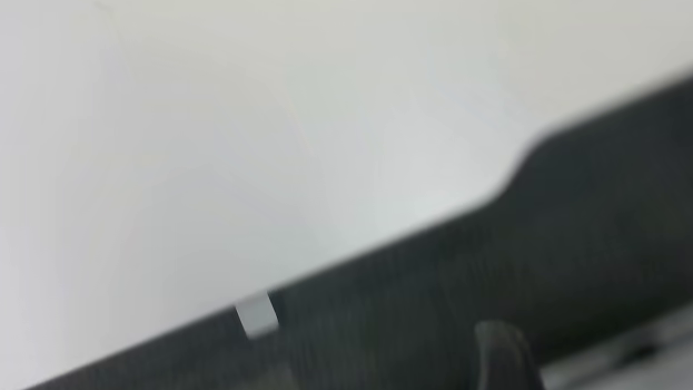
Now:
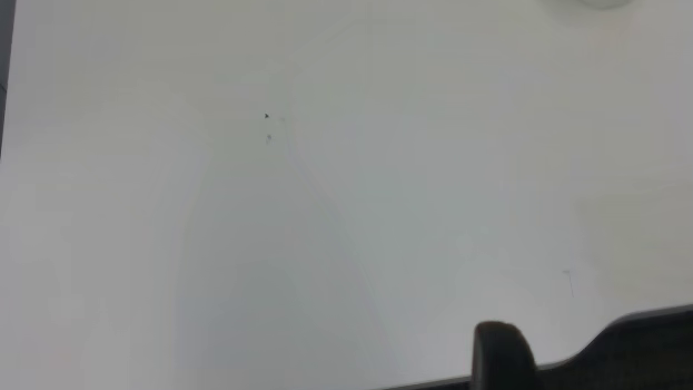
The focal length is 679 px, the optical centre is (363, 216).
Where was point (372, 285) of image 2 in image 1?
[273, 164]
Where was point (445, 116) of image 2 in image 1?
out of view
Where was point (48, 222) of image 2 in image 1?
out of view
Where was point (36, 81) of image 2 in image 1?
out of view
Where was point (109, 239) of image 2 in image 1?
out of view
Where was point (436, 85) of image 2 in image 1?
out of view
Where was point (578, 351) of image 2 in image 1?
[499, 184]
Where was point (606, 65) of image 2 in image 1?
out of view
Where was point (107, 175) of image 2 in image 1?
out of view
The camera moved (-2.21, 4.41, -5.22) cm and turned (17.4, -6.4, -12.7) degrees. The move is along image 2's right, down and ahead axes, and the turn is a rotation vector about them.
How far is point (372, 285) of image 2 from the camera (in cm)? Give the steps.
Same point in image 1: (273, 164)
Lens distortion: small
With the camera's turn undone = (273, 164) rotated by (-17.4, 6.4, 12.7) degrees = (339, 361)
Parallax in y = 361 − 285 = 76 px
Pixels from centre = 361 − 216 = 145 px
Depth = (focal length × move down − pixels from centre × move ahead) ÷ parallax = (679 × 4.41 − 145 × (-5.22)) ÷ 76 = (2994.39 − (-756.9)) ÷ 76 = 3751.29 ÷ 76 = 49.4 cm
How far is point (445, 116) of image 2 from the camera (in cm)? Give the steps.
Same point in image 1: out of view, so can't triangulate
Depth by eye ≈ 55.8 cm
